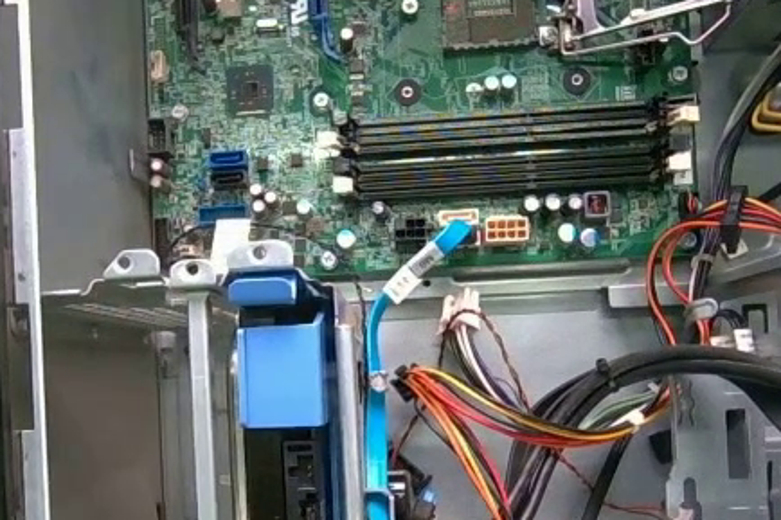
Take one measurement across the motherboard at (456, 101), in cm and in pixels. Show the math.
Real size ≈ 24.3 cm
Edge pixels: (150, 101), (691, 101)
Size in the image = 691 − 150 = 541 px
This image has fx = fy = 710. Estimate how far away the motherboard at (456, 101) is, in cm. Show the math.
Distance from the camera = focal length × real size / size in the image = 710 × 24.3 / 541 = 31.9 cm
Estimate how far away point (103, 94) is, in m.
0.293
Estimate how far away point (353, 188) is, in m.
0.313
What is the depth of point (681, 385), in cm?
27.5
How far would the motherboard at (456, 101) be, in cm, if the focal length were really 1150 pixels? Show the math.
Distance from the camera = focal length × real size / size in the image = 1150 × 24.3 / 541 = 51.7 cm
